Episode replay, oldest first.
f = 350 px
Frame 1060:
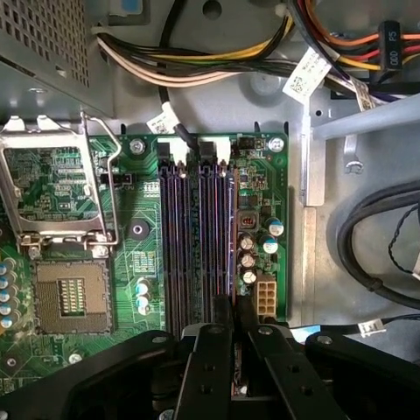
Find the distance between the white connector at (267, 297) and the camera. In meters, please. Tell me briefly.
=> It's about 0.181m away.
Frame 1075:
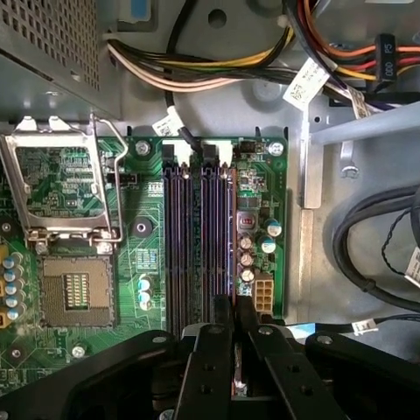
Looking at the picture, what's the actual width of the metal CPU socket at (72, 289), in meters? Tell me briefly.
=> That'd be about 0.039m.
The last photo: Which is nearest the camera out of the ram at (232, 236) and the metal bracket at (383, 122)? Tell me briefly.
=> Going with the metal bracket.
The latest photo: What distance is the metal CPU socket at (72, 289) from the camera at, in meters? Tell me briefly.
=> It's about 0.196m away.
